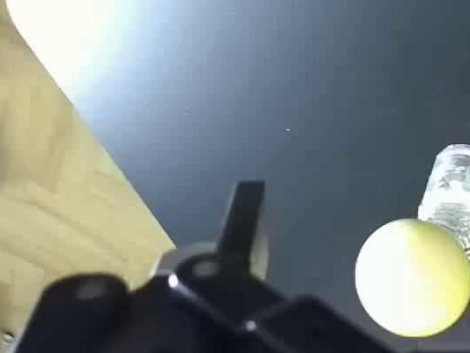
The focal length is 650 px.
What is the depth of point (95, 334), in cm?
9.7
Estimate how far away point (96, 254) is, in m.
2.19
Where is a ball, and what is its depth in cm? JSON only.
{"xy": [411, 266], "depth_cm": 38.0}
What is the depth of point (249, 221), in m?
0.13
